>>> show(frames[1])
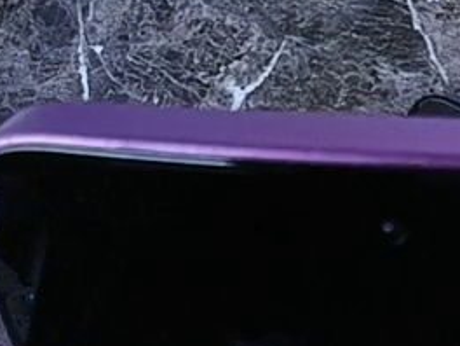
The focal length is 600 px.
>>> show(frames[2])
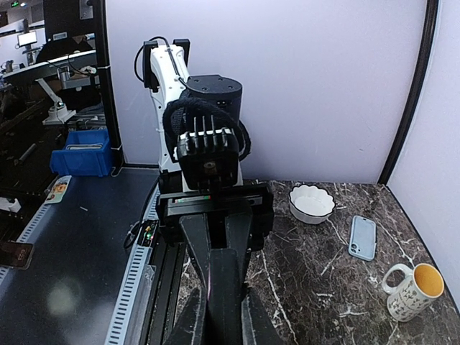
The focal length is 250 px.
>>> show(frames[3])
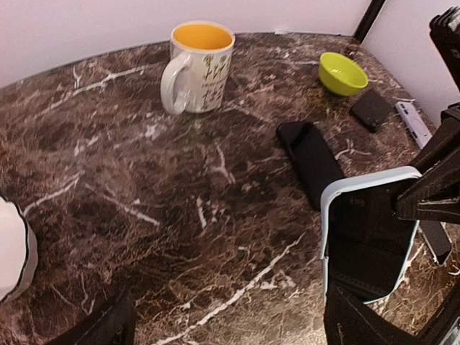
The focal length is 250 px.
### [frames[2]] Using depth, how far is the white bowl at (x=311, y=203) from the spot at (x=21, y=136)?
Close to 392.4 cm.

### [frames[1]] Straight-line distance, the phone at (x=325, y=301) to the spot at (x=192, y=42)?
Straight line: 35.7 cm.

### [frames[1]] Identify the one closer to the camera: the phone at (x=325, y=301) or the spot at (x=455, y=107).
The phone at (x=325, y=301) is closer.

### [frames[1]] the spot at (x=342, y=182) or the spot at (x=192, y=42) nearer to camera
Closer: the spot at (x=342, y=182)

